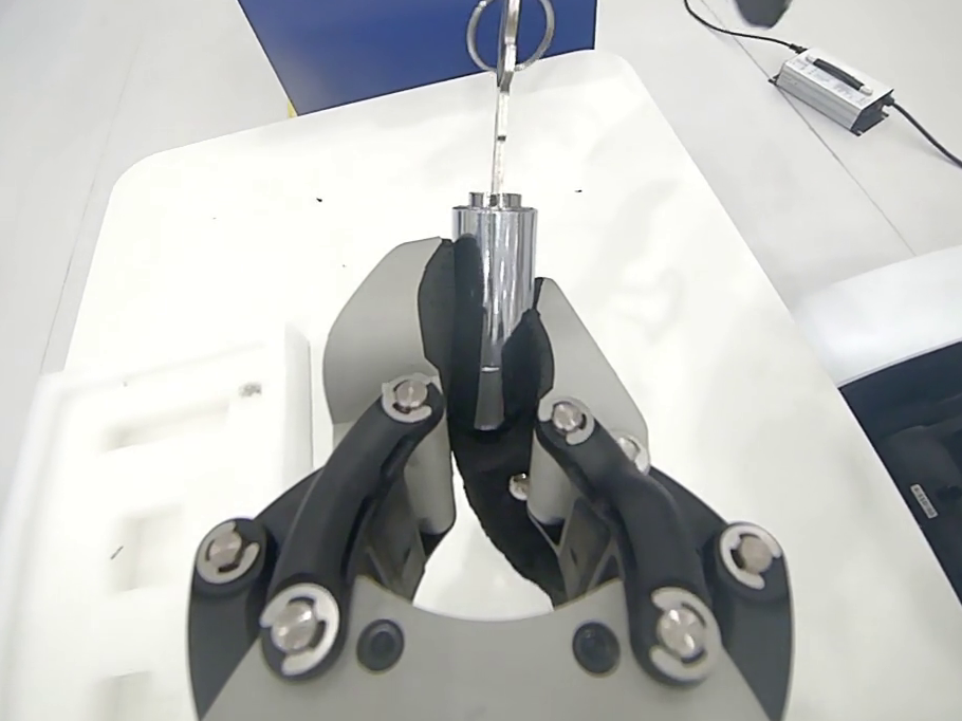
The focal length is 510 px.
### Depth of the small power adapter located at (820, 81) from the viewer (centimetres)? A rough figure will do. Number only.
128

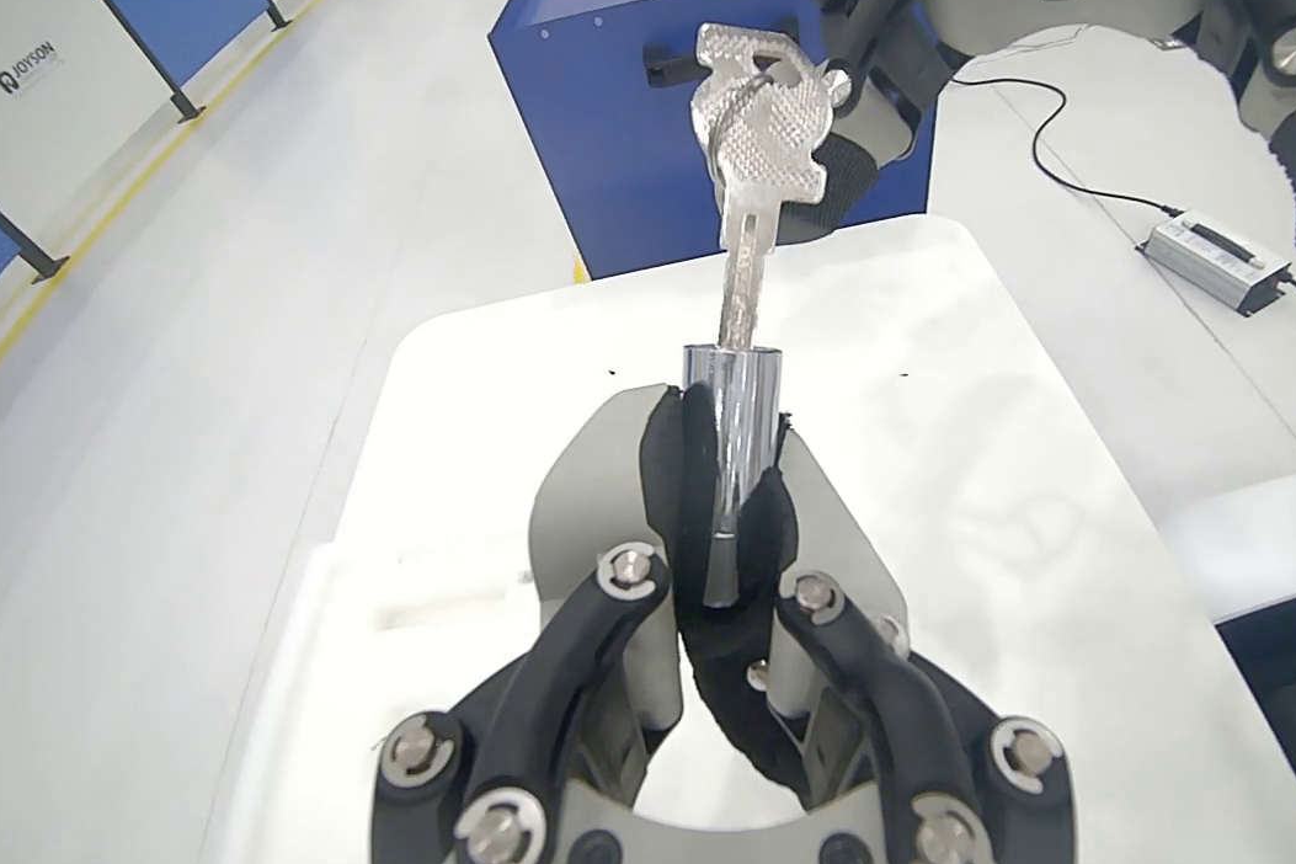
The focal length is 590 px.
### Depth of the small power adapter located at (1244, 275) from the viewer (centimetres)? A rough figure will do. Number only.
116

